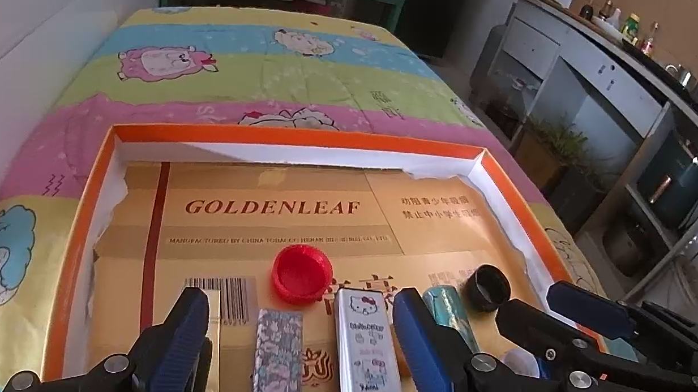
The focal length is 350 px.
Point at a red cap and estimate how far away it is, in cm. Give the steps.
Pixel: (302, 271)
Edges: (269, 275), (332, 275)
Size in the image = 332 − 269 = 63 px
Actual size ≈ 3.1 cm
Distance = focal length × actual size / size in the image = 350 × 3.1 / 63 = 17.2 cm
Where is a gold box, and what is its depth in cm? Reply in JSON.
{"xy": [203, 372], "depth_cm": 12.7}
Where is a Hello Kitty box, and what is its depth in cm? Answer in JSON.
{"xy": [371, 372], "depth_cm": 13.2}
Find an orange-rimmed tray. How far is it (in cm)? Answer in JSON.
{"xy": [299, 139], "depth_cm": 24.0}
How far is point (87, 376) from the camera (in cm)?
6.4
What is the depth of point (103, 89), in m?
0.294
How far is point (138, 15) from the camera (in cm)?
48.5
